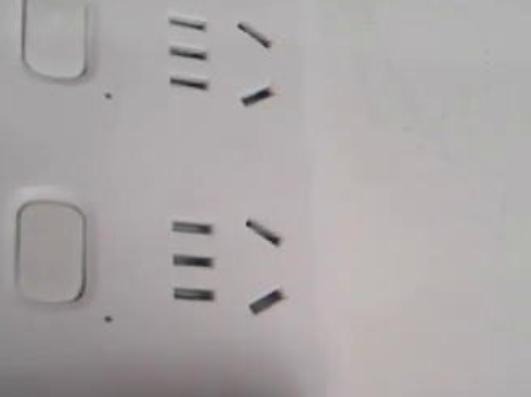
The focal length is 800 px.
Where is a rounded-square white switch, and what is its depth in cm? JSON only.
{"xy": [51, 230], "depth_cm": 12.7}
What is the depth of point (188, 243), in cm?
13.4
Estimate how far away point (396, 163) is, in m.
0.179
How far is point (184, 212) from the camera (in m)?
0.135
